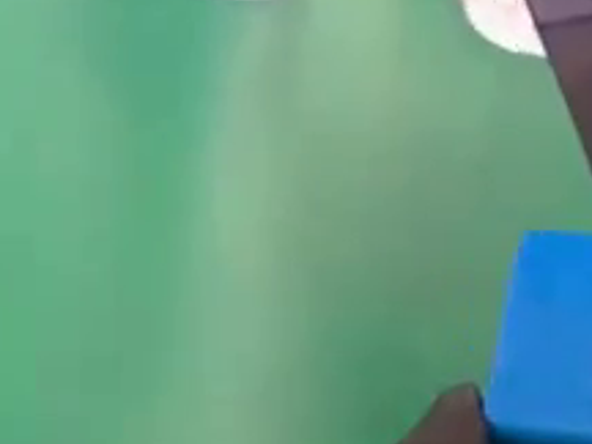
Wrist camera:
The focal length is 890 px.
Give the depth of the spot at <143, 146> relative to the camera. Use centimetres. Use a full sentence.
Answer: The z-distance from the camera to the spot at <143, 146> is 32.4 centimetres.
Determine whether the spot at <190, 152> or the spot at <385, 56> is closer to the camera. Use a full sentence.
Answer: The nearer to the camera, of the spot at <190, 152> and the spot at <385, 56>, is the spot at <190, 152>.
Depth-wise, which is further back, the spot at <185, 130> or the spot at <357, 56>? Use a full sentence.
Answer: Of the pair the spot at <185, 130> and the spot at <357, 56>, the one farther out is the spot at <357, 56>.
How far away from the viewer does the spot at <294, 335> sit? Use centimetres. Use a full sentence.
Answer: The estimated depth of the spot at <294, 335> from the camera is 27.1 centimetres.
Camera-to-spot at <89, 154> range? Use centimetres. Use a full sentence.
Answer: The spot at <89, 154> has a depth from the camera of 31.6 centimetres.
